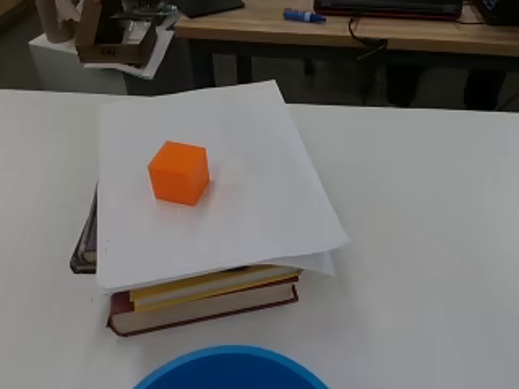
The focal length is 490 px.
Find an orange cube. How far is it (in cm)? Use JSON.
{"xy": [179, 172], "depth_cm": 43.5}
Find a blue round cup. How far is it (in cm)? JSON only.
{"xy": [229, 368], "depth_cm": 36.1}
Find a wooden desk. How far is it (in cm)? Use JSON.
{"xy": [341, 28], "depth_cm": 121.1}
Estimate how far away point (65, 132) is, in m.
0.752
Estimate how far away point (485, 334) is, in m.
0.491
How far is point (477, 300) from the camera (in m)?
0.519
